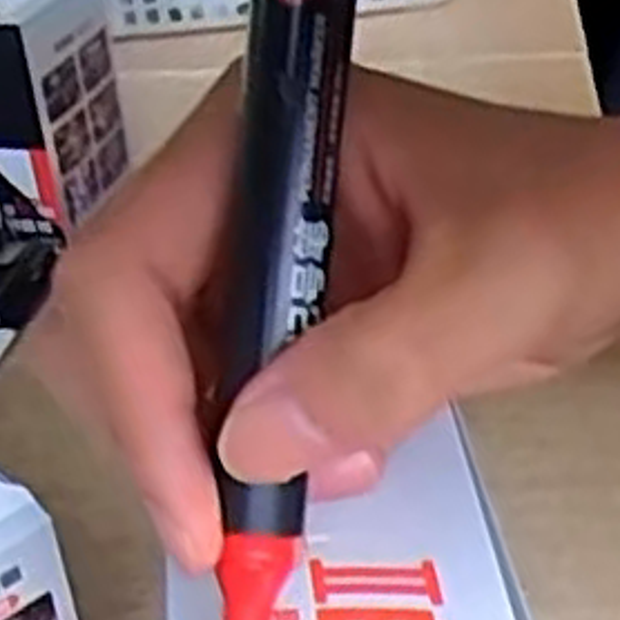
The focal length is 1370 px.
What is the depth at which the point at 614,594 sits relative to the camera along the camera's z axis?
343mm

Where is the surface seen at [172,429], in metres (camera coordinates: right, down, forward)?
(-0.020, 0.018, 0.203)

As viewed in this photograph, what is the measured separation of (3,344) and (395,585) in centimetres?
26.1

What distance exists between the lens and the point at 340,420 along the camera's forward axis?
19.2 cm

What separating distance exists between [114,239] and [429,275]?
1.86 inches

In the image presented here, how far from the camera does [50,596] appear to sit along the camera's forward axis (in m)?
0.26

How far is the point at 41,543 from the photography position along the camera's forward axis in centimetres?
25.3

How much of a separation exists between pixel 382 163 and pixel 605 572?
172mm

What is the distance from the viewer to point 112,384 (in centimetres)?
20.2

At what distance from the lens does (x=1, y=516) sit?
0.823 feet

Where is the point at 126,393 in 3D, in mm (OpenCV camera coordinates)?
(-27, 12, 202)

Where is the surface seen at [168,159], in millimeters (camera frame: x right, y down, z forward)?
(-22, -23, 219)

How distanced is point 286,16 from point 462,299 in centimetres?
4.8

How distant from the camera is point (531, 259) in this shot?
0.21 meters

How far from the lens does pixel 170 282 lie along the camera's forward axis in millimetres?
210

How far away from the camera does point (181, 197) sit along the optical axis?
0.21 metres
